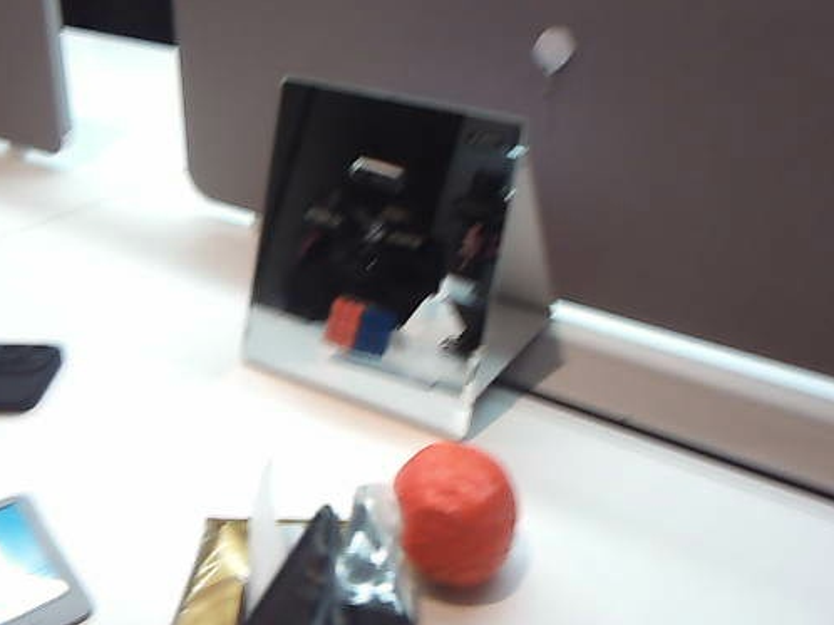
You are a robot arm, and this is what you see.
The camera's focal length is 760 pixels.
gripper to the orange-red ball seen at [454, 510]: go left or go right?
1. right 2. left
1. right

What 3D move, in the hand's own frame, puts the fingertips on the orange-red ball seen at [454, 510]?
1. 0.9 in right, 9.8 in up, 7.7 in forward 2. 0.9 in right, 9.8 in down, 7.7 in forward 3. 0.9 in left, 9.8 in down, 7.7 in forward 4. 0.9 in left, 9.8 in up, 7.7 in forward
2. 0.9 in right, 9.8 in down, 7.7 in forward

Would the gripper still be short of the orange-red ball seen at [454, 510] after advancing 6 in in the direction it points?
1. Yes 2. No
1. Yes

